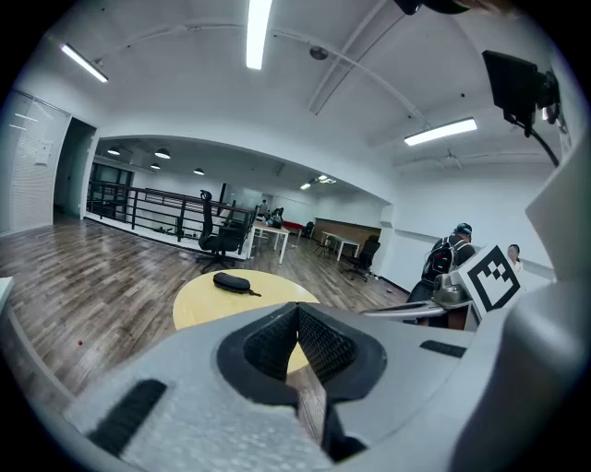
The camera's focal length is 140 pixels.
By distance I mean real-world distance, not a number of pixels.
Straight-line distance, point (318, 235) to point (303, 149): 4.76 meters.
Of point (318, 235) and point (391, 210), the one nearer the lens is point (391, 210).
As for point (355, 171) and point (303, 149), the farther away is point (355, 171).
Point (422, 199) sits 2.70 meters from the camera.
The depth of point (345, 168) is 2.89 meters.
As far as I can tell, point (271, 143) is 2.38 meters from the camera.
